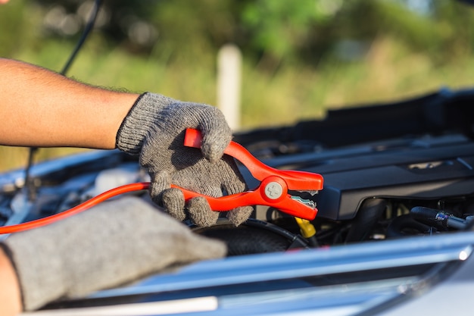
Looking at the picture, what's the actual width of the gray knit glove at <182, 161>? 12.5 centimetres
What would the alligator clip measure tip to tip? 17.5 centimetres
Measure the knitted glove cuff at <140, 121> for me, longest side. 8.3 centimetres
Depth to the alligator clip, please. 113.9 centimetres
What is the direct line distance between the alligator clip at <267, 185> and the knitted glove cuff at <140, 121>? 17.7 centimetres
